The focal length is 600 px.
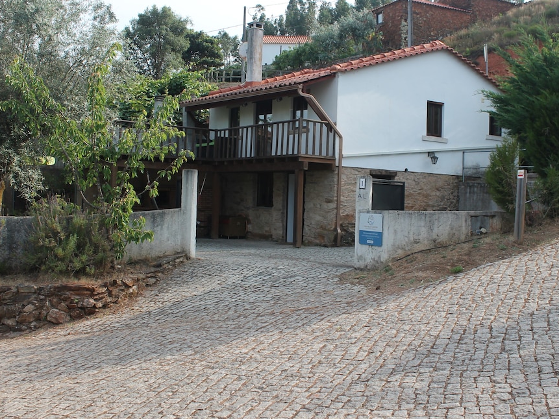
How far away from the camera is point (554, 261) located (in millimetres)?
8604

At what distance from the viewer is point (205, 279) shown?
428 inches

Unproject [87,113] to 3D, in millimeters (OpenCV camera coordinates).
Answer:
(-4279, -2157, 13436)

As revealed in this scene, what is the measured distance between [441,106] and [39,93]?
1254cm

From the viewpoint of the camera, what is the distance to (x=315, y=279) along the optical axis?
10343mm

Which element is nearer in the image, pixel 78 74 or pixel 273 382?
pixel 273 382

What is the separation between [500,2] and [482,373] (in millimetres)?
37488

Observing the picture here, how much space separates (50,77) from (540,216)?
34.0 ft

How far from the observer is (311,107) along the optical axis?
16.7m

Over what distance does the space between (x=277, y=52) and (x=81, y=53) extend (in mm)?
48503

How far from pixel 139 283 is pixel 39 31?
615 centimetres

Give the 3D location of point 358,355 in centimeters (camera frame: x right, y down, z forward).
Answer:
(80, 147, 610)

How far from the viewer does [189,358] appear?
664 cm

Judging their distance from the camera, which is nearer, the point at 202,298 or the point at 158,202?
the point at 202,298

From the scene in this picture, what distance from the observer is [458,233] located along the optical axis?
11.4 meters

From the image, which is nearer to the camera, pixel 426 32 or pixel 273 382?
pixel 273 382

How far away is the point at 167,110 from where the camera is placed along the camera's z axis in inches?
403

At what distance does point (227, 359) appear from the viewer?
255 inches

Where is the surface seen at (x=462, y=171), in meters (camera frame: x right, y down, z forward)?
(5.86, -1.22, 19.07)

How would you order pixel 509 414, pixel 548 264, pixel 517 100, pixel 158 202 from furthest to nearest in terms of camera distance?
pixel 158 202 → pixel 517 100 → pixel 548 264 → pixel 509 414

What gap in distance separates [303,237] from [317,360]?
36.9ft

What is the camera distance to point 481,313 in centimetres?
691

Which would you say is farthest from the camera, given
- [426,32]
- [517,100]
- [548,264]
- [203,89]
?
[426,32]
